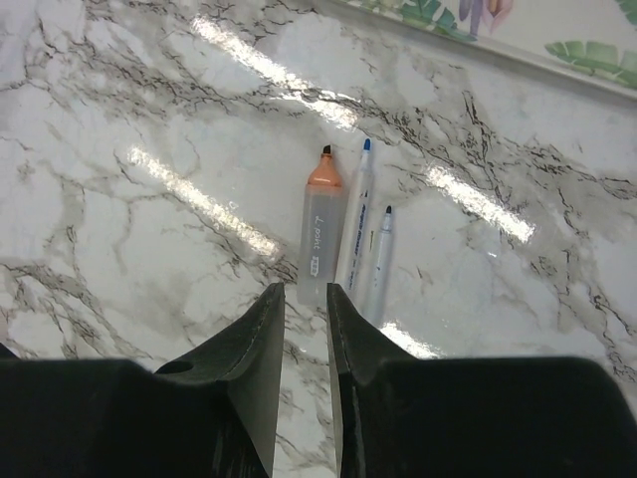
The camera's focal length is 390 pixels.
### Which sits in front relative to the camera, the spot at 198,234 or the spot at 597,147?
The spot at 597,147.

### Which sits in front relative to the camera, the spot at 368,159 or the spot at 63,322?
The spot at 368,159.

### Which sits in front relative to the camera, the spot at 469,158 or the spot at 71,109?
The spot at 469,158.

### From the camera, how far is the spot at 539,45? Roughly is fine.
0.22 meters.

### Determine the distance from the spot at 71,109 to the spot at 368,159. Roughly is fine.
0.22 meters.

### how far between the spot at 597,147 and the spot at 469,158
Roughly is fine.
0.07 meters.

